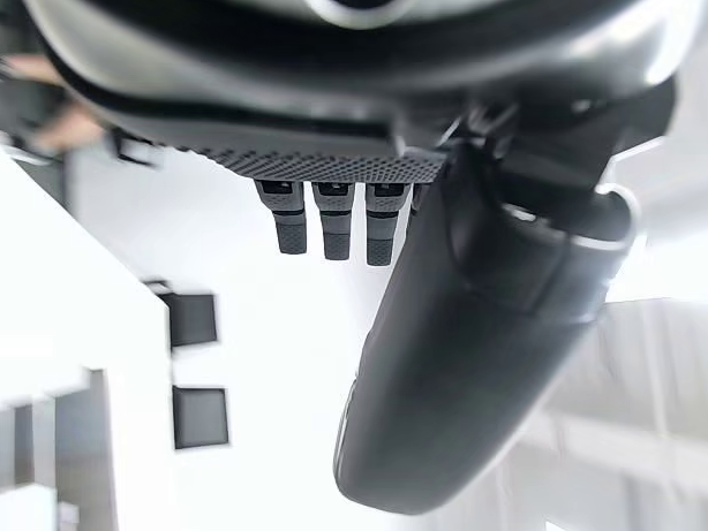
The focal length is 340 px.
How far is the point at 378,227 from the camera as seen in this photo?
16.3cm

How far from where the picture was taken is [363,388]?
0.217 ft

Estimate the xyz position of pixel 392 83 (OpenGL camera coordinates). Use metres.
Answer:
(0.005, 0.022, -0.043)

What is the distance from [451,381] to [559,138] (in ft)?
0.127

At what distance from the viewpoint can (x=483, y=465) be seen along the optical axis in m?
0.063

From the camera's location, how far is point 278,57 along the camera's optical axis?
0.135 feet

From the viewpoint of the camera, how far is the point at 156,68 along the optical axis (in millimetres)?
43

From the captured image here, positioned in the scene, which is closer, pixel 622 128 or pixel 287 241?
pixel 622 128

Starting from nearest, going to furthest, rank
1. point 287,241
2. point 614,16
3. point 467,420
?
1. point 614,16
2. point 467,420
3. point 287,241

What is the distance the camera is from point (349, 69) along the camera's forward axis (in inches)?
1.64

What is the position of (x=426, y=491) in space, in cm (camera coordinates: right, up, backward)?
(1.5, -4.6, -6.7)

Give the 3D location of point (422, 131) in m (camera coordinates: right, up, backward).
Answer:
(0.010, 0.019, -0.050)

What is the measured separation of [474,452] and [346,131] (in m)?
0.059

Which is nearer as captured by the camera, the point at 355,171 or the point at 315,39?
the point at 315,39

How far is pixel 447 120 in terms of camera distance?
1.88 inches

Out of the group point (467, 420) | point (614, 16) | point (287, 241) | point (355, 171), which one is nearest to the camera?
point (614, 16)

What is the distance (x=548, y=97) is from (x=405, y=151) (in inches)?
0.78

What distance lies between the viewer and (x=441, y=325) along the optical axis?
0.052m

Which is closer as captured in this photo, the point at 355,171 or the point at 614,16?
the point at 614,16

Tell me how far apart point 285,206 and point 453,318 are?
0.097 metres

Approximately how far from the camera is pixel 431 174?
7.6 centimetres

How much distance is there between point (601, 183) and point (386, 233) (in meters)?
0.112

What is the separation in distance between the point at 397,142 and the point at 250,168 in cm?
3.9
